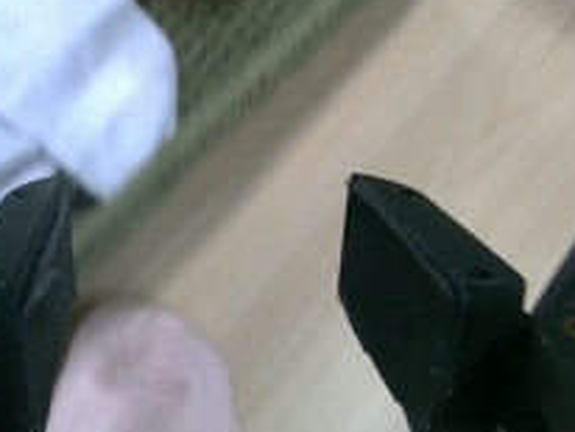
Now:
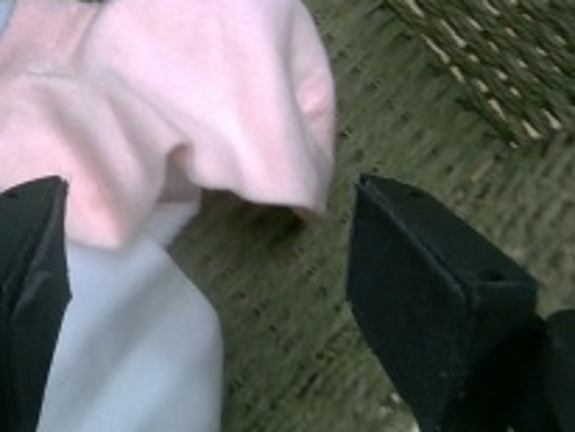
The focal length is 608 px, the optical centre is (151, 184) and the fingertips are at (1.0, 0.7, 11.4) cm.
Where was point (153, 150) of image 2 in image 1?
out of view
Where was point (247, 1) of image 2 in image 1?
out of view
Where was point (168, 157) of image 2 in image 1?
out of view
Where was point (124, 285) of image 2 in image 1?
[97, 12]
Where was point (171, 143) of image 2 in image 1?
out of view
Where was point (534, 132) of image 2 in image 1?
out of view
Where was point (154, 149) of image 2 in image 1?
out of view
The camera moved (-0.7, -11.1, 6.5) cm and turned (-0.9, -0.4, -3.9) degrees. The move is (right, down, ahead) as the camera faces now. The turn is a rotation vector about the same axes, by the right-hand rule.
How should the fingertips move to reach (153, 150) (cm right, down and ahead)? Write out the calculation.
Same point in image 1: out of view, so can't triangulate
Estimated depth ≈ 16.0 cm
Right of the camera = (x - centre x) × depth / focal length = (153 - 151) × 16.0 / 608 = 0.1 cm
Down from the camera = (y - centre y) × depth / focal length = (150 - 184) × 16.0 / 608 = -0.9 cm
Offset = (right, down, depth) - fingertips = (0.1, -0.9, 16.0) - (1.0, 0.7, 11.4) = (-0.9, -1.6, 4.6) cm
Would the fingertips close on that exact spot? no
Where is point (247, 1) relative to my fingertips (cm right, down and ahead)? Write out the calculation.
Same point in image 1: out of view, so can't triangulate
Estimated depth ≈ 19.3 cm
Right of the camera = (x - centre x) × depth / focal length = (247 - 151) × 19.3 / 608 = 3.0 cm
Down from the camera = (y - centre y) × depth / focal length = (1 - 184) × 19.3 / 608 = -5.8 cm
Offset = (right, down, depth) - fingertips = (3.0, -5.8, 19.3) - (1.0, 0.7, 11.4) = (2.0, -6.5, 7.9) cm
Would the fingertips close on that exact spot? no
